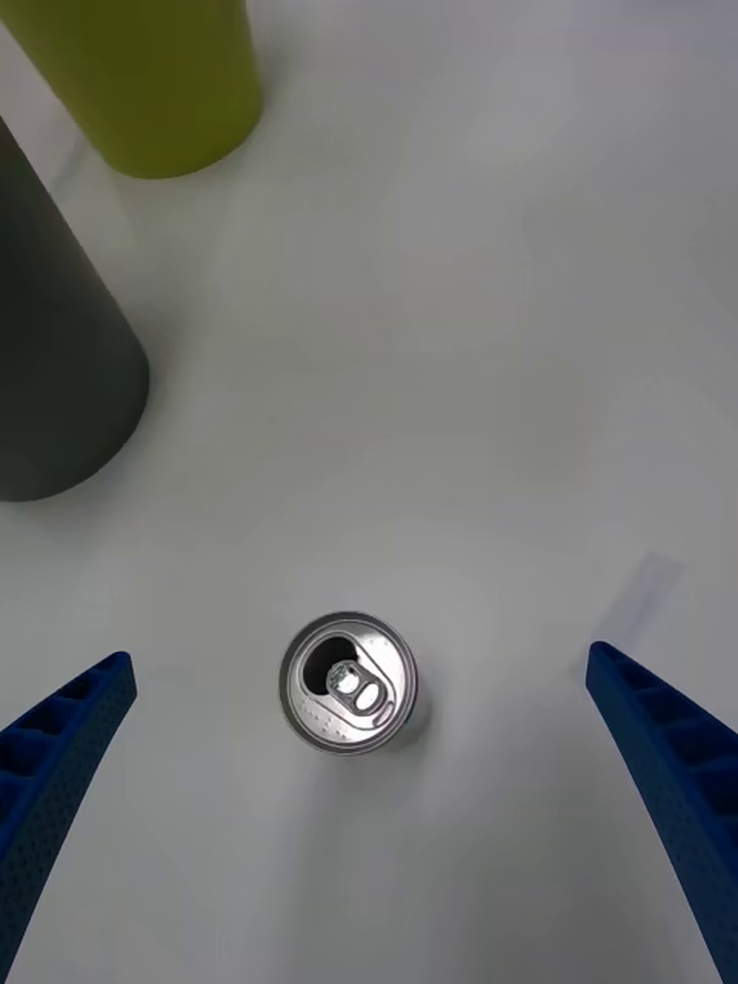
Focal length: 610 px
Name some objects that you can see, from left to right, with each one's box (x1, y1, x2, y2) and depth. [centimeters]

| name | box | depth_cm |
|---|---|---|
| yellow-green cup | [0, 0, 261, 178] | 44.0 |
| dark gray cylinder | [0, 120, 149, 501] | 34.8 |
| silver soda can | [280, 612, 418, 755] | 22.6 |

